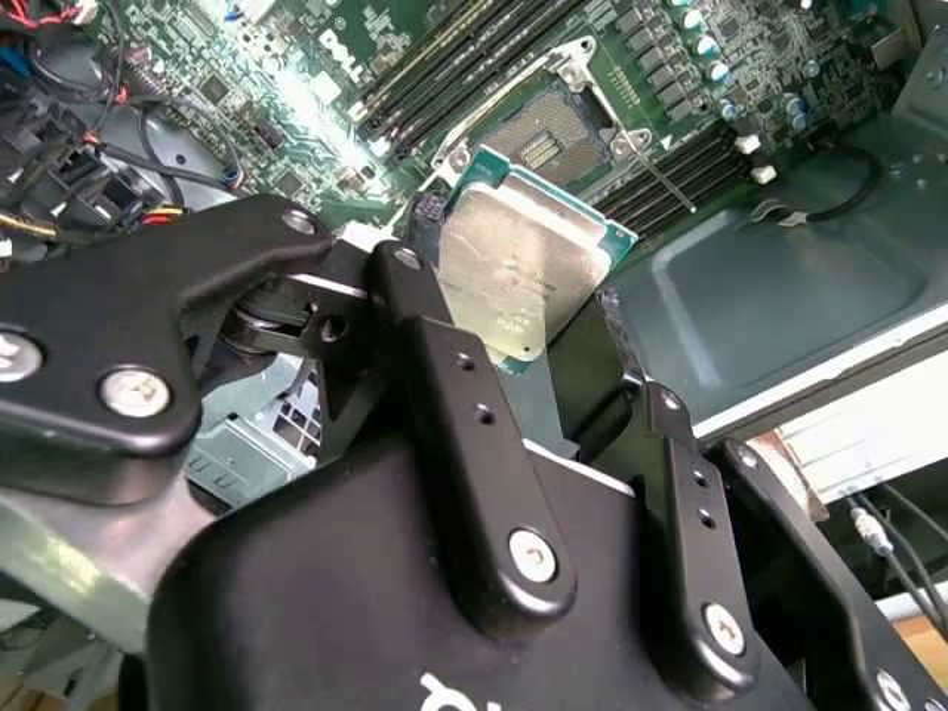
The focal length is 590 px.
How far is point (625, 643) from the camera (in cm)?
7.1
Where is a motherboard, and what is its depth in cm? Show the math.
Location: (353, 104)
Endpoints: (219, 117), (867, 117)
Size in pixels = 867 - 219 = 648 px
Physical size ~ 33.9 cm
Depth = focal length * physical size / size in pixels = 590 * 33.9 / 648 = 30.9 cm
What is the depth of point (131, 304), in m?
0.070
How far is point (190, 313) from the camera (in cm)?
7.8
